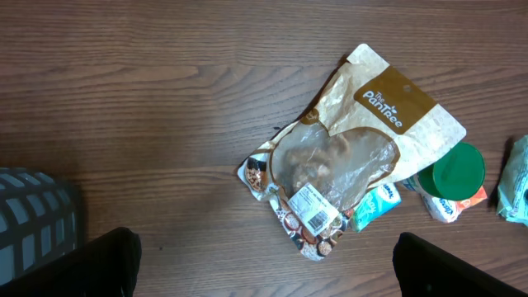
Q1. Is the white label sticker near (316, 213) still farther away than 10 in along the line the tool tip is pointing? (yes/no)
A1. No.

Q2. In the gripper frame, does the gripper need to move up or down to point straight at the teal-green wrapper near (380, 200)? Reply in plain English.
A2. For pointing at the teal-green wrapper near (380, 200), the required vertical shift in gripper coordinates is down.

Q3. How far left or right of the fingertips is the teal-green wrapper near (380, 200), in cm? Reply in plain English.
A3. I need to move sideways to line up with the teal-green wrapper near (380, 200), and the move is 14 cm right.

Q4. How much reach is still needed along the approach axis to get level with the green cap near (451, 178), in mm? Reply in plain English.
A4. In the pointing direction, the distance still to close between the jaws and the green cap near (451, 178) is 174 mm.

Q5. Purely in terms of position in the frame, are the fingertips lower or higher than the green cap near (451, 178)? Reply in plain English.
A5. The fingertips are lower in the frame.

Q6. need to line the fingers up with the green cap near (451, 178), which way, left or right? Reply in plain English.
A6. With the gripper as reference, the green cap near (451, 178) sits to the right.

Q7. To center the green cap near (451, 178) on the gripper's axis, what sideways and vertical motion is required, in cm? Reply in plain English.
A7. The in-plane displacement from the gripper axis to the green cap near (451, 178) amounts to 20 cm right and 8 cm down.

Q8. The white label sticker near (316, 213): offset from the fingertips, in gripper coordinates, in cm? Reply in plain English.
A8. In the gripper's own frame, the offset from the fingertips to the white label sticker near (316, 213) is 6 cm right, 12 cm down and 16 cm forward.

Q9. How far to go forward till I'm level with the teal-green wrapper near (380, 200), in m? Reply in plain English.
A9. The gripper's remaining advance to be level with the teal-green wrapper near (380, 200) is 0.20 m.

